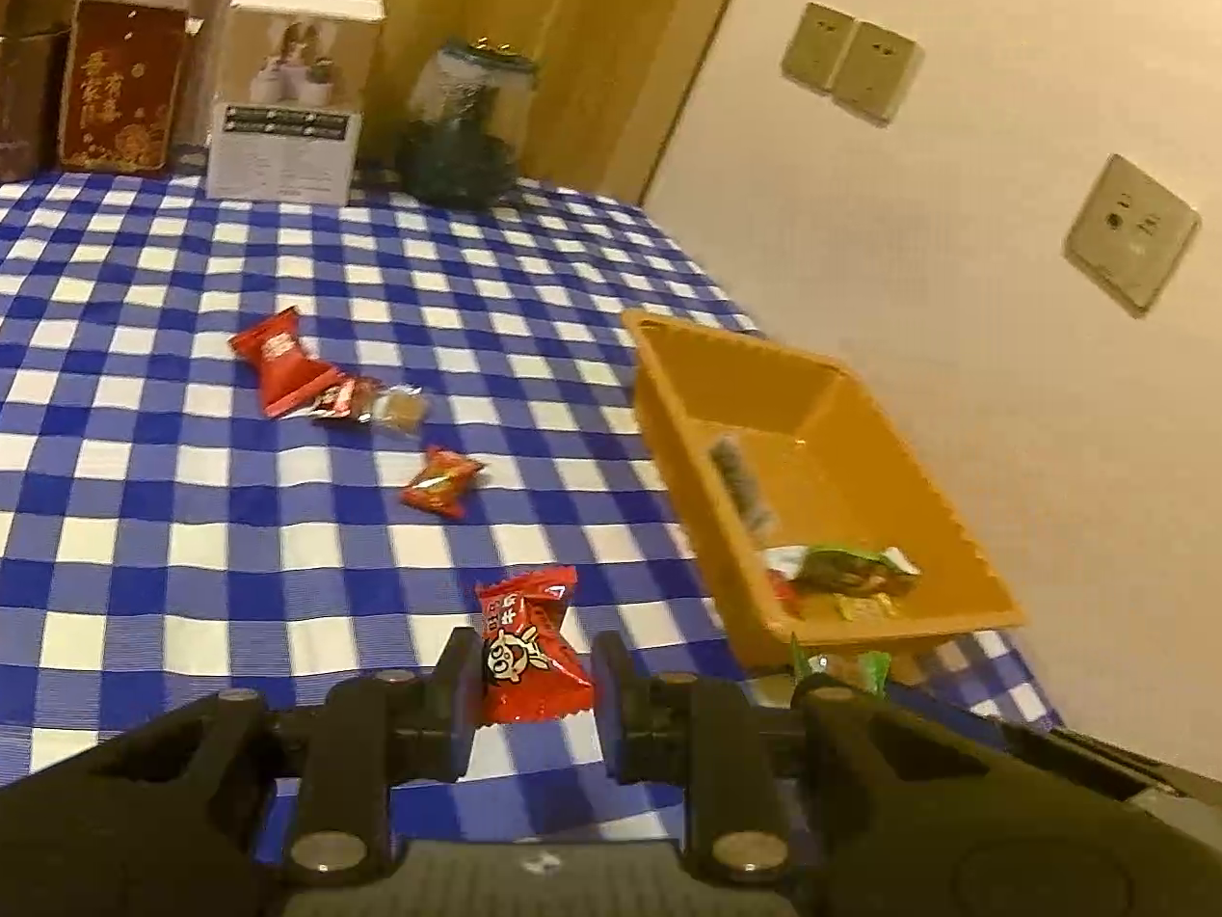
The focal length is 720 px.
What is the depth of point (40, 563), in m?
0.263
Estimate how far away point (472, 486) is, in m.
0.396
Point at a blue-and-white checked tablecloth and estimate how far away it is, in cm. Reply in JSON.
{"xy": [30, 401], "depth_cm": 32.5}
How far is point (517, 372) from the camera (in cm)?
49.6
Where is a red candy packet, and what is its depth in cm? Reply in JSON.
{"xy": [528, 647], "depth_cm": 14.8}
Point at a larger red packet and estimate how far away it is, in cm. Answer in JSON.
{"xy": [285, 363], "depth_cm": 39.3}
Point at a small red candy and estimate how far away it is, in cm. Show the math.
Position in the image: (444, 483)
Endpoints: (426, 512), (456, 452)
Size in pixels = sqrt((456 - 426)^2 + (512 - 452)^2) = 67 px
True size: about 3.6 cm
Distance from the camera = focal length * true size / size in pixels = 720 * 3.6 / 67 = 38.7 cm
